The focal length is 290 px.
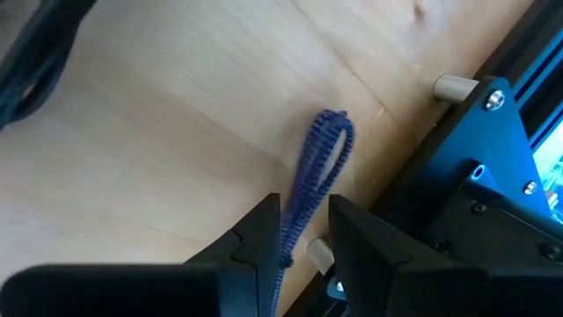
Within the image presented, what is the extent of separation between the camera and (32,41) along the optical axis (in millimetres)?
62

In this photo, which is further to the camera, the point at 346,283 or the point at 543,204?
the point at 543,204

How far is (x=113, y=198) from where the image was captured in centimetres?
9.5

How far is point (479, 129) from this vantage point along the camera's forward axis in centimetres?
13.2

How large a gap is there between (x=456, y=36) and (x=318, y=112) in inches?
3.07

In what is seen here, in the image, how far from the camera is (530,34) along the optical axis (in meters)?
0.142

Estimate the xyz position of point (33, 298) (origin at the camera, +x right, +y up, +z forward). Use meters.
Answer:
(-0.029, -0.017, 0.034)

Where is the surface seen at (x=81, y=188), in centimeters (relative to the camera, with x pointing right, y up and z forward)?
(-6.3, -1.0, 8.9)

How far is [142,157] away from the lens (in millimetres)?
93

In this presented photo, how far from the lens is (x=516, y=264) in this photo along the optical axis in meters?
0.103

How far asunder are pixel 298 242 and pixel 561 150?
21.8 centimetres

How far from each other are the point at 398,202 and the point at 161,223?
0.105 metres

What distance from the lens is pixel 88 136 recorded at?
8.4 cm

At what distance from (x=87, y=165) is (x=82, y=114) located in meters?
0.016

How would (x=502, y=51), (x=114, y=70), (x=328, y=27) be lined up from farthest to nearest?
1. (x=502, y=51)
2. (x=328, y=27)
3. (x=114, y=70)

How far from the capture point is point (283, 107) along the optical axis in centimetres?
10.8

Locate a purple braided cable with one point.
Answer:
(327,144)

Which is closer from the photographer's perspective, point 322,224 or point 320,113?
point 320,113
